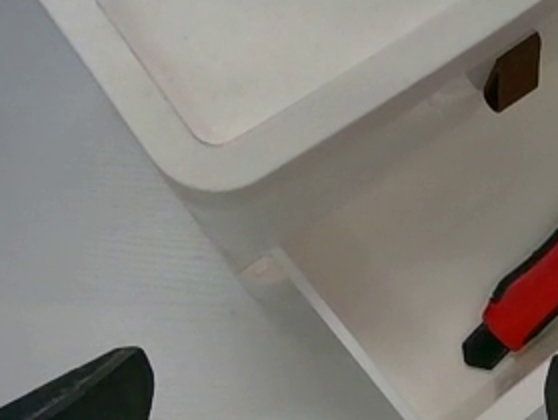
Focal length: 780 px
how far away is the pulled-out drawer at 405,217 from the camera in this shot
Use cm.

It's roughly 40.9 cm from the lens.

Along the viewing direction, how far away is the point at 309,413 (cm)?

Estimated at 46.9 cm.

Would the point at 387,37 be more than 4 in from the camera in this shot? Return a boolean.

True

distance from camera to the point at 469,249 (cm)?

It's roughly 40.2 cm from the lens.

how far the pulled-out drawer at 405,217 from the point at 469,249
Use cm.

My estimate is 3.8 cm.

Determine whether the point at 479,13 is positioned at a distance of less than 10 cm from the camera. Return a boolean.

False

